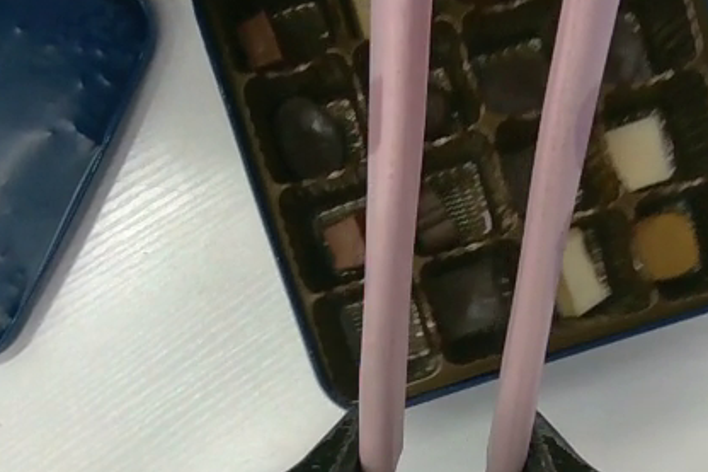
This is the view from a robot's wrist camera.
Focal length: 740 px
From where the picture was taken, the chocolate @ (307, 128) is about two hundred ninety-five millimetres away.
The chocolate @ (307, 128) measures twenty-five millimetres across.
